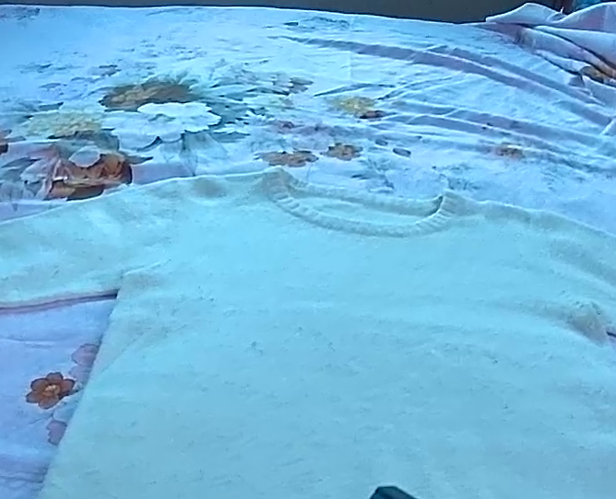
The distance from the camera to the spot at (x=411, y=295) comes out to 52.0 cm.
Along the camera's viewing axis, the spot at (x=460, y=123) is 85.0 cm out.
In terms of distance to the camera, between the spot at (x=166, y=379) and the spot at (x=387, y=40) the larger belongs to the spot at (x=387, y=40).
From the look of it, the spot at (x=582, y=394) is 44.2 cm from the camera.
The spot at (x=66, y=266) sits 52.3 cm from the camera.
